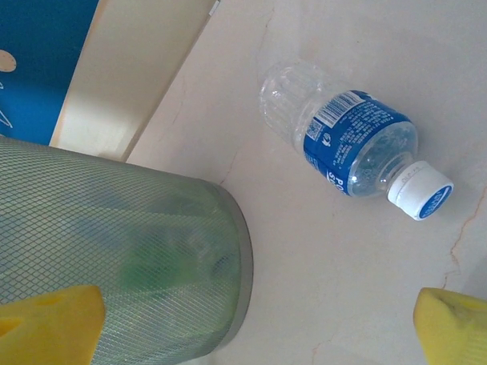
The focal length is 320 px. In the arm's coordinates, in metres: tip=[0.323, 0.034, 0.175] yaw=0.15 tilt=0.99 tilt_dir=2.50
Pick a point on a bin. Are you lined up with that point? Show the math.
Bin: at (121, 254)
Where the gripper would land if lowered vertically: (441, 271)
Gap right in the picture ≈ -0.180 m
Gap up in the picture ≈ 0.009 m
Picture right, in the arm's axes = (cos(yaw), sin(yaw)) = (cos(0.15), sin(0.15)) = (0.989, 0.149)
Picture up, in the arm's axes = (-sin(yaw), cos(yaw)) = (-0.149, 0.989)
Move = gap right × picture right + gap up × picture up = -0.180 × (0.989, 0.149) + 0.009 × (-0.149, 0.989) = (-0.179, -0.018) m
Target = tip + move = (0.323, 0.034) + (-0.179, -0.018) = (0.144, 0.016) m
Distance to move = √((-0.179)² + (-0.018)²) = 0.180 m
Lined up (within 0.02 m)? 0.180 ≥ 0.02, so no
